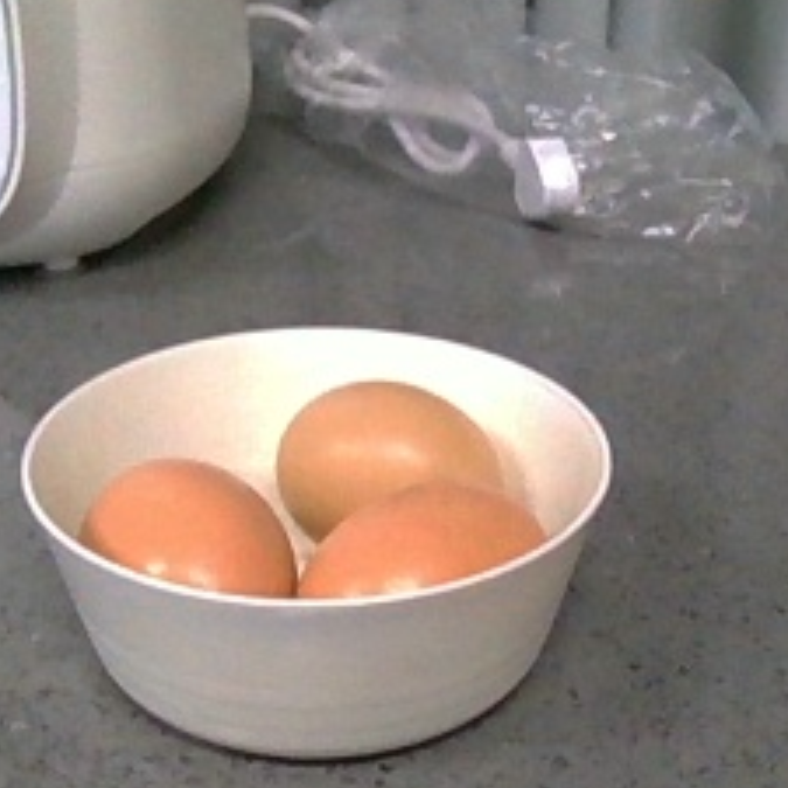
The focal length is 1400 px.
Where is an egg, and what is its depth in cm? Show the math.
Pixel: (183, 523)
Endpoints: (95, 499), (292, 548)
Apparent size = sqrt((292 - 95)**2 + (548 - 499)**2) = 203 px
Real size ~ 4.1 cm
Depth = focal length * real size / apparent size = 1400 * 4.1 / 203 = 28.3 cm
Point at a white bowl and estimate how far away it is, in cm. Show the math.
Pixel: (292, 681)
Endpoints: (50, 544), (579, 544)
Apparent size = 579 - 50 = 529 px
Real size ~ 9.7 cm
Depth = focal length * real size / apparent size = 1400 * 9.7 / 529 = 25.7 cm
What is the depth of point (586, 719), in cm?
28.8
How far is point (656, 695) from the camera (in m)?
0.296
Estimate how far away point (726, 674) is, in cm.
30.4
